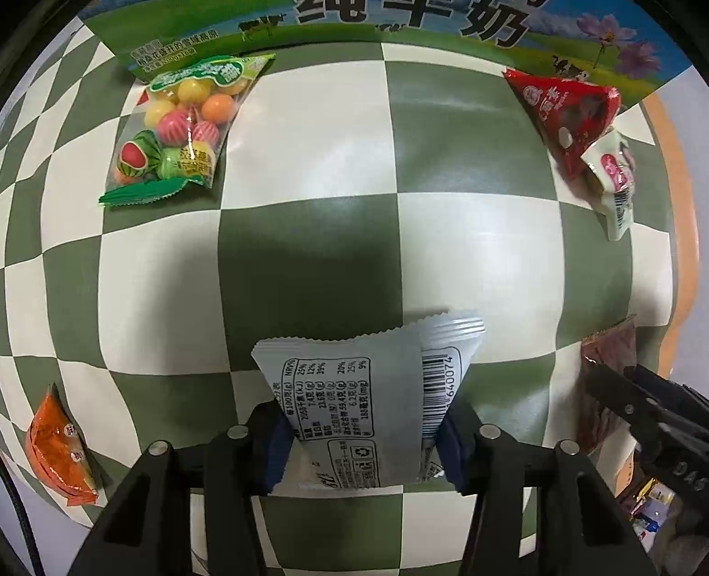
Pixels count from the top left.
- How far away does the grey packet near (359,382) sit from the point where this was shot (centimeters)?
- around 8.1 centimeters
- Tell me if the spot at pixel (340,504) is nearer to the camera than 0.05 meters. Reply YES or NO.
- NO
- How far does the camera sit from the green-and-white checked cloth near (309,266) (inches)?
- around 4.0 inches
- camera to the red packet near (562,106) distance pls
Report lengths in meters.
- around 0.082 meters
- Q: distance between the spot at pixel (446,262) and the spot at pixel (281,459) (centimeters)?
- around 9.0 centimeters
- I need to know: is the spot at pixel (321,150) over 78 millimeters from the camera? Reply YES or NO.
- YES
